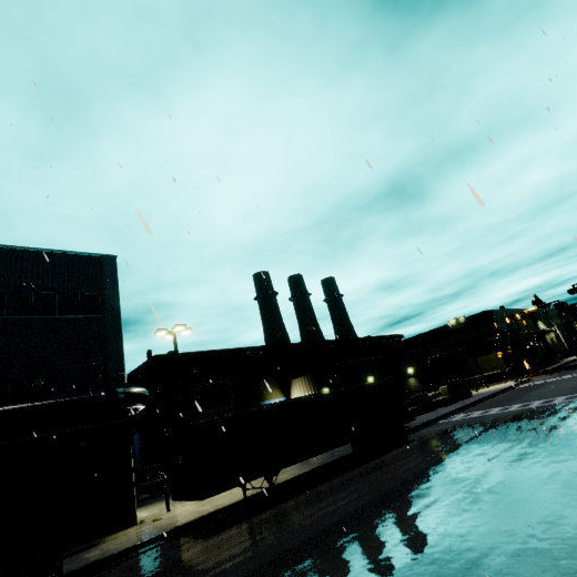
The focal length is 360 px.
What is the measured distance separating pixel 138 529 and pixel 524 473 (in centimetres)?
1585

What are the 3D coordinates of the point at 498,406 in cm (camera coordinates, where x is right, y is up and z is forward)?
(1659, -924, 2986)

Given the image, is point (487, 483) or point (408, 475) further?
point (408, 475)

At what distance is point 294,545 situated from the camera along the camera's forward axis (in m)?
10.5

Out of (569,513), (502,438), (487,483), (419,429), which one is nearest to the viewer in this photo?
(569,513)

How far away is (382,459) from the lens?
19.9 m

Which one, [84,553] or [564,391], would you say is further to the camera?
[564,391]

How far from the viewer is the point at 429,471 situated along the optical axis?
1503 cm

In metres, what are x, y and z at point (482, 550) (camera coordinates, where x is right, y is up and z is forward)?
(3.83, -5.20, 7.65)

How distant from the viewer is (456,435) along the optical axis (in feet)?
70.9

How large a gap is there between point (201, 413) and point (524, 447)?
25682mm

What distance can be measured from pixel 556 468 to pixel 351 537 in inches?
262

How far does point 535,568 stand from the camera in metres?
6.61

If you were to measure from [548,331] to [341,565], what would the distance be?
81825 mm

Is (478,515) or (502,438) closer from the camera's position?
(478,515)

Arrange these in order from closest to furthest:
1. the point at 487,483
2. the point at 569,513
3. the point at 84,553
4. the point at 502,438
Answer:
the point at 569,513 < the point at 487,483 < the point at 84,553 < the point at 502,438

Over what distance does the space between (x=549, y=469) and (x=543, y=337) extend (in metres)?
75.4

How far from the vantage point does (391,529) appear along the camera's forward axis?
9.91 meters

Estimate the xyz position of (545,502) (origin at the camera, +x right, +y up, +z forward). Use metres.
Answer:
(6.15, -5.10, 9.25)

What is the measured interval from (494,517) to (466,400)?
34883mm

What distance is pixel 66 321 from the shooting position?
19181mm

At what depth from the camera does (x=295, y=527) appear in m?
12.1

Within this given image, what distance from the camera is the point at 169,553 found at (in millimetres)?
12782
